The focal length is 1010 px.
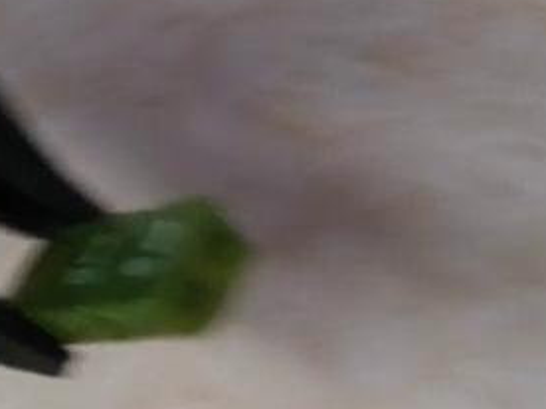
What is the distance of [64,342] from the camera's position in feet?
0.977

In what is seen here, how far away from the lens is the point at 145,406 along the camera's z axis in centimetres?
41.7

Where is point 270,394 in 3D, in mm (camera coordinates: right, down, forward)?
(-1, 74, 392)

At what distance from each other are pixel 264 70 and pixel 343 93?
0.053 meters

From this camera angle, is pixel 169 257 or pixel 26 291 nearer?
pixel 169 257

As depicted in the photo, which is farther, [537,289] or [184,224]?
[537,289]

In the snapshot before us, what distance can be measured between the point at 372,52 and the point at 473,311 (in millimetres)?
152

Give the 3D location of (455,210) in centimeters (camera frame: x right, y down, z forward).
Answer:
(7.3, 0.2, 40.0)

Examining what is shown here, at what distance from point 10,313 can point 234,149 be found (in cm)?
20.2

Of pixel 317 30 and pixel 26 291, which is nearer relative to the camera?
pixel 26 291

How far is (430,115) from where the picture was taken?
43.3 centimetres

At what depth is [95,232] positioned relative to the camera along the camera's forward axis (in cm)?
30.4

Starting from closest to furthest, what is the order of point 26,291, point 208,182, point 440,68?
point 26,291 < point 440,68 < point 208,182

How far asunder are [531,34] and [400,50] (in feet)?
0.206

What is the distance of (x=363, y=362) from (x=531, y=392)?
0.222 feet

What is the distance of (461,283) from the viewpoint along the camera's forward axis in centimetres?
38.0

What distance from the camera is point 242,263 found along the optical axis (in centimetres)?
27.8

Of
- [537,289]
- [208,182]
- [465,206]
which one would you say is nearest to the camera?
[537,289]

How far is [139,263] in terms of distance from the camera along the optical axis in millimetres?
275

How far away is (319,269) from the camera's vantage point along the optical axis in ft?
1.362

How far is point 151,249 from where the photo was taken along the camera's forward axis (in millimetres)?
275

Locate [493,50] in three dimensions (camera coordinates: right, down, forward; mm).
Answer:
(97, -68, 437)
